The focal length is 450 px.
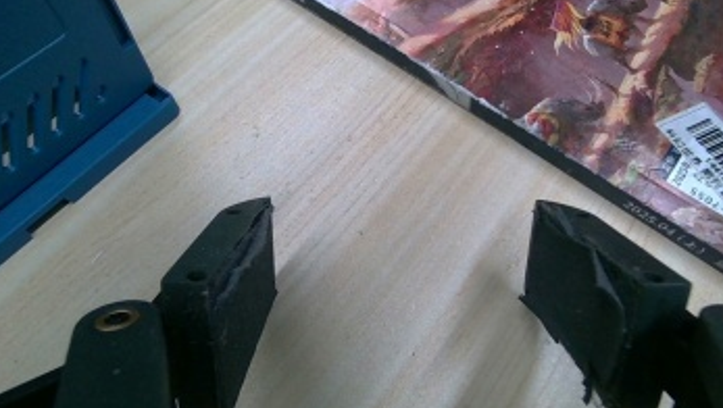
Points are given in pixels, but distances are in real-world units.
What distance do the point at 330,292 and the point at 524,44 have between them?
0.315ft

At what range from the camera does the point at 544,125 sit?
0.127m

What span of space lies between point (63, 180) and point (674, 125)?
0.546 feet

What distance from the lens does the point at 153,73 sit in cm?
13.8

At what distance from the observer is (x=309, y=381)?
0.098 meters

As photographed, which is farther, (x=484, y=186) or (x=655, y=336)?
(x=484, y=186)

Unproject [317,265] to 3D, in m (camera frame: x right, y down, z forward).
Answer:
(-0.011, 0.015, 0.110)

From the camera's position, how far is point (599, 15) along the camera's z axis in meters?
0.146

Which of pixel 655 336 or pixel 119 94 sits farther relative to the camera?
pixel 119 94

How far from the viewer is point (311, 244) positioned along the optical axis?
113mm

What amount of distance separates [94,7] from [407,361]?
10.7cm

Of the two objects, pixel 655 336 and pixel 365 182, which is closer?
pixel 655 336

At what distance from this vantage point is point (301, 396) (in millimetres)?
96

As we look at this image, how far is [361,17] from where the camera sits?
144 mm

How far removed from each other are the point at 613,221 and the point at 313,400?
90 millimetres

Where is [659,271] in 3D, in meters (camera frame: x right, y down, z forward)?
(0.044, 0.010, 0.066)

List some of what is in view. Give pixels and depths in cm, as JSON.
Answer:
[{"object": "magazine", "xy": [592, 55], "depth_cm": 13.8}]

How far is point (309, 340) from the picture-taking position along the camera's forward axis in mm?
102
